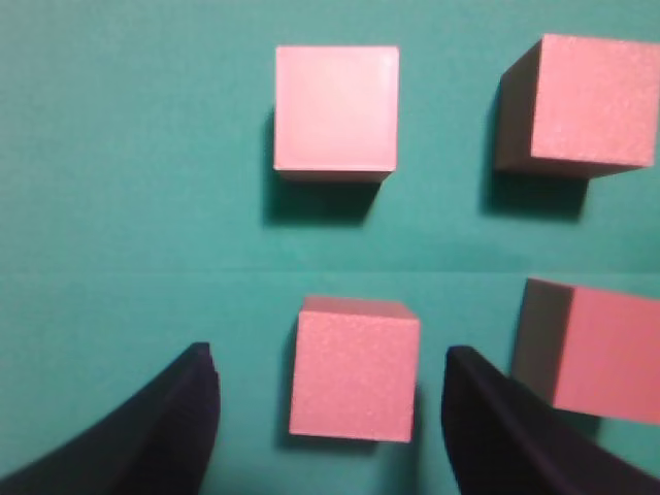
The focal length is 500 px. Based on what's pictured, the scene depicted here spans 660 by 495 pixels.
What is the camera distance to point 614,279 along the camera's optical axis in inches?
6.02

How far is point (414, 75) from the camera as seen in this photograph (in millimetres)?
152

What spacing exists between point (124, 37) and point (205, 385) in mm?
105

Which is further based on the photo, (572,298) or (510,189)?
(510,189)

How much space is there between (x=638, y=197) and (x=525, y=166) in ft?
0.134

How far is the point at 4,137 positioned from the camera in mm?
149

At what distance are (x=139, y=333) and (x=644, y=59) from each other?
154mm

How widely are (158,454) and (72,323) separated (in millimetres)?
84

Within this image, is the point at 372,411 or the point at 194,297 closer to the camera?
the point at 372,411

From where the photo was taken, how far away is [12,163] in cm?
14.9

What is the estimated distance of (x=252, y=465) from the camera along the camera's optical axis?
0.153 m

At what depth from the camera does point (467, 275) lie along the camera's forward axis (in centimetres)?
15.3

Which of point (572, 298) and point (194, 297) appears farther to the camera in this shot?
point (194, 297)

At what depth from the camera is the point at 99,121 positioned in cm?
15.0

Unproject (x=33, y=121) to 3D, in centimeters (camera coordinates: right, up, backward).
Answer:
(-8.7, 3.1, -14.9)

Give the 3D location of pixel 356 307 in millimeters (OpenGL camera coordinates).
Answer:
(6, -21, -135)

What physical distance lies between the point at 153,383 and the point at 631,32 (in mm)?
161

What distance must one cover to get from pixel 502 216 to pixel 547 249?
16 mm

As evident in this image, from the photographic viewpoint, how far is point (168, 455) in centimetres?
8.7

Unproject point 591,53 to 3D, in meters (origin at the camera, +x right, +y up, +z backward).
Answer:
(0.063, 0.043, -0.125)

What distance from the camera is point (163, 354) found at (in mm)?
152
